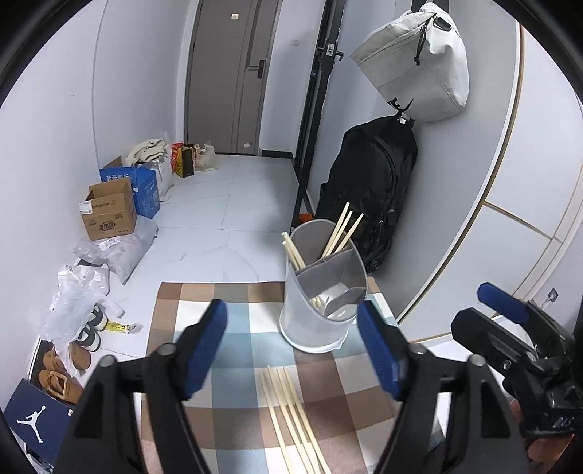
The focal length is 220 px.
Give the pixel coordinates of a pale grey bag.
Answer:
[415,62]

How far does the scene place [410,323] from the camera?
1.807 ft

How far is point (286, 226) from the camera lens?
1.35 m

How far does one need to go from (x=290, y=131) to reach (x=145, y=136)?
4.887 feet

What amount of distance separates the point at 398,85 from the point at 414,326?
0.62m

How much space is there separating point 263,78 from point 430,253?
2.27 metres

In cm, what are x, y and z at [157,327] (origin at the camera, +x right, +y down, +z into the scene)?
(-22.0, 13.0, 30.8)

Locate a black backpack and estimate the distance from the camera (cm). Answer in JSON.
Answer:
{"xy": [368, 182], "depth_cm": 44.5}

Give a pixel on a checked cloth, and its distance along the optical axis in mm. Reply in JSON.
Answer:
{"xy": [237, 328], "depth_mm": 344}

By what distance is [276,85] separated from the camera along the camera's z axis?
6.032 feet

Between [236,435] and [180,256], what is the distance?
3.133 feet

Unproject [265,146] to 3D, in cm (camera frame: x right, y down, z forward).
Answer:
(-28.7, -113.6, 230.2)

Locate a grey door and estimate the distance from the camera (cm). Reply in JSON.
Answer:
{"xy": [226, 73], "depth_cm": 169.1}

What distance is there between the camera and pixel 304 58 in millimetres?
1653

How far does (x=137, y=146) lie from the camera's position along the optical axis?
1077mm

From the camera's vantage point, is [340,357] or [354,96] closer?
[340,357]

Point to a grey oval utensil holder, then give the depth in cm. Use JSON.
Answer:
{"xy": [323, 292], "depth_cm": 32.9}

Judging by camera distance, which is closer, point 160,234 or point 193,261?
point 193,261

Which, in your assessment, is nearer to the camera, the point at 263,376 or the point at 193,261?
the point at 263,376

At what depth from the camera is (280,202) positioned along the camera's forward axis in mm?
1559

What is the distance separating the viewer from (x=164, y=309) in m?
0.34

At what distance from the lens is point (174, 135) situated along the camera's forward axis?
6.360ft
